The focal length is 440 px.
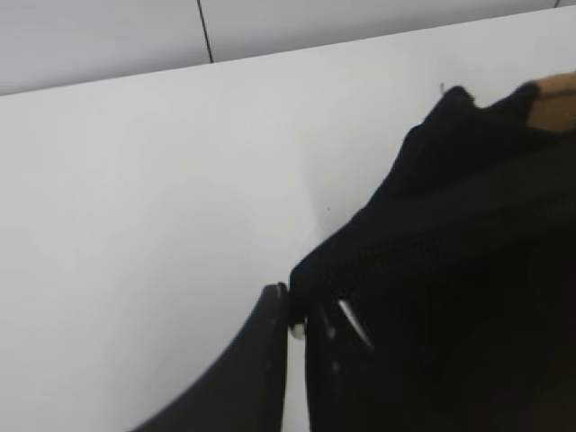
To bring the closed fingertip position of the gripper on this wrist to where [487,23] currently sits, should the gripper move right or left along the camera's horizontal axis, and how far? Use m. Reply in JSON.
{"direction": "right", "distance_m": 0.203}

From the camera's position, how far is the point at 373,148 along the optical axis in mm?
362

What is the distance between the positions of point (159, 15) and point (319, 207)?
236mm

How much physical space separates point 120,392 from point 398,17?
428mm

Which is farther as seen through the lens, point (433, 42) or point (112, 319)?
point (433, 42)

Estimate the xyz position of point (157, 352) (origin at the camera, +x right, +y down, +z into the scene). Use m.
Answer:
(-0.079, 0.088, 0.264)

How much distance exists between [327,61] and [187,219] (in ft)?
0.70

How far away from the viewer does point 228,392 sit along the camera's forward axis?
7.1cm

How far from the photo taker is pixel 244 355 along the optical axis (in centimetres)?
8.3

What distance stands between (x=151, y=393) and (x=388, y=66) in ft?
1.13

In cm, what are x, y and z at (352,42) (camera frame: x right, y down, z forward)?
(6.2, -16.1, 44.6)

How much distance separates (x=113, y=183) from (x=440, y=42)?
0.34 metres

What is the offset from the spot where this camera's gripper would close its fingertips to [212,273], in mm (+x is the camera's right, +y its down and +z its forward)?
(-54, 14, 171)

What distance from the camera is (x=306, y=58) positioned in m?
0.42

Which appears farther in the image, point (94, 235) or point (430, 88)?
point (430, 88)

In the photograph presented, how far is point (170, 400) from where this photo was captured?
253mm

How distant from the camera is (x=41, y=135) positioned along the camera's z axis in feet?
1.17

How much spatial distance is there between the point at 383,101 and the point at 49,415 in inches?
13.32

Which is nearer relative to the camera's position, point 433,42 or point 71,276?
point 71,276

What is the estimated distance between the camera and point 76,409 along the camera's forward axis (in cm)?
24.7

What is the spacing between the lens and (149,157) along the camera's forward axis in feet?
1.13

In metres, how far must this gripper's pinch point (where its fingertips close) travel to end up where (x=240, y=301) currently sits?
0.17

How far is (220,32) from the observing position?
434 millimetres

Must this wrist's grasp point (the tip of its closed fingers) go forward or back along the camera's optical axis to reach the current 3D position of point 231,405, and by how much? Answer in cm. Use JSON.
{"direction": "back", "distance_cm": 5.3}

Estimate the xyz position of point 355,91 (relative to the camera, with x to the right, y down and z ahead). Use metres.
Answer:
(0.059, -0.102, 0.405)
